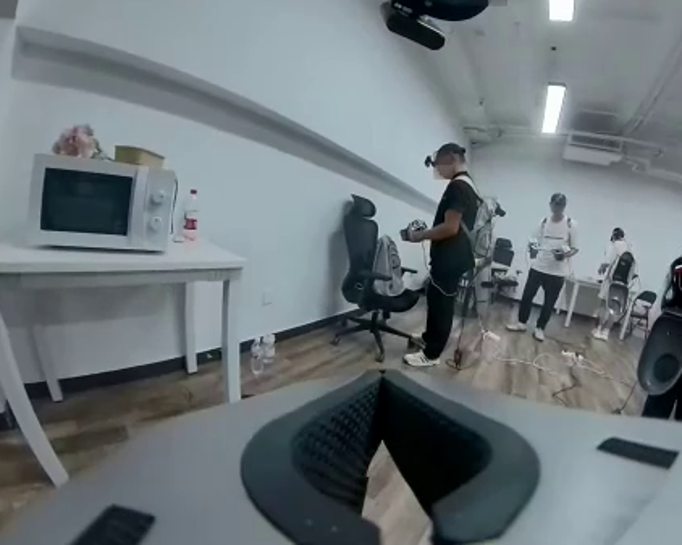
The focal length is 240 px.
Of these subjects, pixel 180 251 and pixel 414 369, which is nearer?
pixel 180 251

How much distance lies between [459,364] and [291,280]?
142.6cm

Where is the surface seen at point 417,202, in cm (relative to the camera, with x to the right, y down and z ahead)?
(103.0, -94.6, 309.2)

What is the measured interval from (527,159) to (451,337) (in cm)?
374.7

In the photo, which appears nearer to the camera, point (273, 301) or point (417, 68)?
point (273, 301)

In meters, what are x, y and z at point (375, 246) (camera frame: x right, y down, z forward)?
(0.311, -0.234, 2.169)

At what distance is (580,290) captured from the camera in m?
2.889

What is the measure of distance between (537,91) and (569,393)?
12.087 ft

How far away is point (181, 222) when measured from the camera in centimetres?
113.0

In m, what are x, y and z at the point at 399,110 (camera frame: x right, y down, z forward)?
(0.539, -1.583, 2.031)

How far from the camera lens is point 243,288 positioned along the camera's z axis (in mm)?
1504

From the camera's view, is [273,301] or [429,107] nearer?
[273,301]

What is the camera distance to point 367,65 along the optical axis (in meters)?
1.554

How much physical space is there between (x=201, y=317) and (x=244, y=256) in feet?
1.434

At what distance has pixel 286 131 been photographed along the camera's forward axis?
56.18 inches

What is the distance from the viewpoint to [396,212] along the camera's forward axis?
271.0cm

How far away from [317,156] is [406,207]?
1.542 m

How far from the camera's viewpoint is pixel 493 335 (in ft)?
7.288

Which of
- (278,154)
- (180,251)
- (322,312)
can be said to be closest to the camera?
(180,251)

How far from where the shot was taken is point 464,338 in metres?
2.185

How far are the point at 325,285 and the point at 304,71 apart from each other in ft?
5.196

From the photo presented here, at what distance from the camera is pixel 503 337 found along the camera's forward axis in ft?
7.391

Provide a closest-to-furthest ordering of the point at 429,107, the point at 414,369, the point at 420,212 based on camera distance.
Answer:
the point at 414,369 < the point at 429,107 < the point at 420,212
